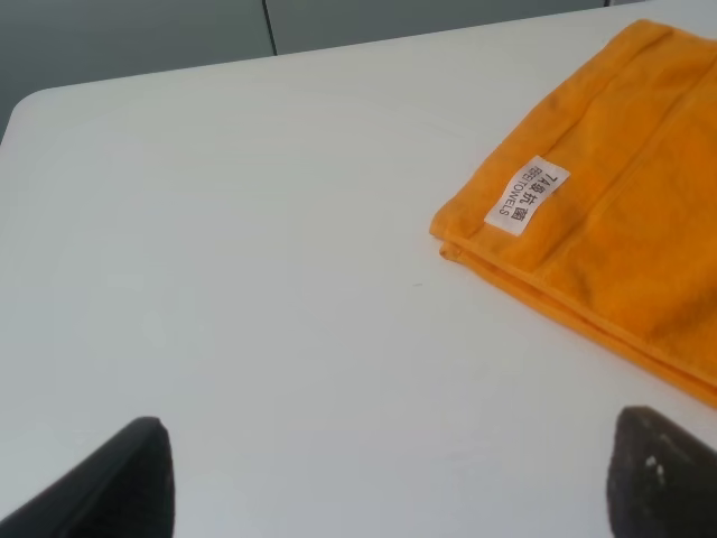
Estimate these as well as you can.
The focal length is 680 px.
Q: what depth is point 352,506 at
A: ~379 mm
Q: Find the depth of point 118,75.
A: ~782 mm
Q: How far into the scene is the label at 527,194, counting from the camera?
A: ~495 mm
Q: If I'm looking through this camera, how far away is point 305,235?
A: ~512 mm
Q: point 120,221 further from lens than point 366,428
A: yep
